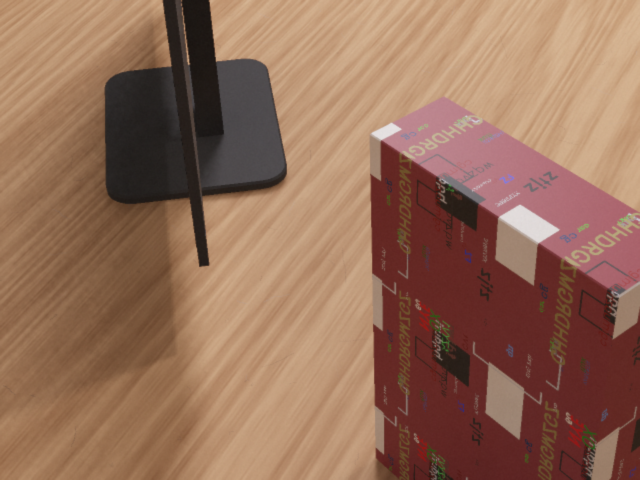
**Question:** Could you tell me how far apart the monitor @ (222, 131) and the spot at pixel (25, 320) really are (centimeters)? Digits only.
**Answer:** 28.7

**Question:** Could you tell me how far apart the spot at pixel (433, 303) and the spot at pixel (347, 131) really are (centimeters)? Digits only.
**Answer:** 50.1

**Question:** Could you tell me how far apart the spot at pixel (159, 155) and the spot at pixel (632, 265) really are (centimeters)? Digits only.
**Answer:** 65.2

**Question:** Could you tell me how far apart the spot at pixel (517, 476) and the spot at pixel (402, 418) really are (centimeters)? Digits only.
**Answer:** 11.1

